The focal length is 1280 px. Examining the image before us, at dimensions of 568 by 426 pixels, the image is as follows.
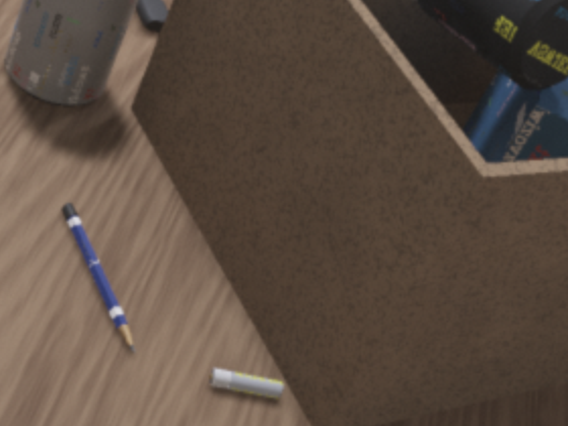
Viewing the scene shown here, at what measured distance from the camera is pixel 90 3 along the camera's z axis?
853 millimetres

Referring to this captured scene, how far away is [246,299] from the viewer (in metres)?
0.833

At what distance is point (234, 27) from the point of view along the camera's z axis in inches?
32.35

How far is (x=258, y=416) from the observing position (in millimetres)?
774

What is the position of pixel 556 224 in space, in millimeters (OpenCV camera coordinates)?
(154, 6, 719)

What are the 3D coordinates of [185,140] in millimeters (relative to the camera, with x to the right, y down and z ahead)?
(-67, -49, 882)

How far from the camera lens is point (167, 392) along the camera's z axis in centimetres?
76.1

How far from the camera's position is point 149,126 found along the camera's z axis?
0.922 meters

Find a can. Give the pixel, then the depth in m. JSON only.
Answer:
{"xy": [74, 15], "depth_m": 0.859}

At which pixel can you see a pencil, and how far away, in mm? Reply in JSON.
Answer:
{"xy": [98, 272], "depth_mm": 800}

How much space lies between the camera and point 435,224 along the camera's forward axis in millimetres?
677

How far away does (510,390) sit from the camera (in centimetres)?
86.5

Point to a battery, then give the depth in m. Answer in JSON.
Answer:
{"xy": [246, 384], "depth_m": 0.777}
